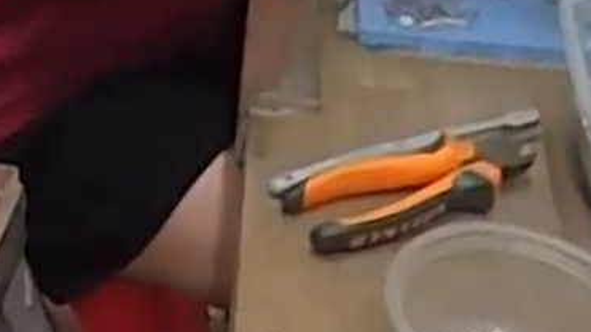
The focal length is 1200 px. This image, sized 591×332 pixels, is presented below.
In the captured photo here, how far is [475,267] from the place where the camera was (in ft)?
1.832

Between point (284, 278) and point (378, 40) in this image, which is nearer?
point (284, 278)

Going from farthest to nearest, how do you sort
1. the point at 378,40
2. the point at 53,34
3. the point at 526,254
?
1. the point at 53,34
2. the point at 378,40
3. the point at 526,254

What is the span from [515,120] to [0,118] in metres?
0.420

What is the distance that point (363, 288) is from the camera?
0.602m

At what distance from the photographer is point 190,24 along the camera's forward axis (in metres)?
1.019

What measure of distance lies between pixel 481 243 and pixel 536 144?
16.0 cm

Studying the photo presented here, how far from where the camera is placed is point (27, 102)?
930mm

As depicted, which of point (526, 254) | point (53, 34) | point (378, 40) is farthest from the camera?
point (53, 34)

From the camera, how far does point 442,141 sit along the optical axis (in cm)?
68.2

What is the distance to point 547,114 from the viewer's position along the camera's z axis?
74.3 cm

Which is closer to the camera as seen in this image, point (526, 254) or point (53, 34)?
point (526, 254)

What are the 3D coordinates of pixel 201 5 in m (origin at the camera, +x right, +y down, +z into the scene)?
(-0.082, -0.140, 1.048)

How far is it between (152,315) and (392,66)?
0.764 m

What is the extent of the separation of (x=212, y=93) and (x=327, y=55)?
0.665 ft

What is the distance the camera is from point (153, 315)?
146.4 centimetres

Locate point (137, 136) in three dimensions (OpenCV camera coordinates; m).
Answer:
(-0.123, -0.023, 0.933)

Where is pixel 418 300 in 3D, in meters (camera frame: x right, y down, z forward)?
(0.058, 0.064, 0.565)

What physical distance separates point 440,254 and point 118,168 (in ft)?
1.410

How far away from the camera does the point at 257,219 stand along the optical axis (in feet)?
2.118

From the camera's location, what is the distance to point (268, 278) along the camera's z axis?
60.7 cm

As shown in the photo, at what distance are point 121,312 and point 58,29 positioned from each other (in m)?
0.647
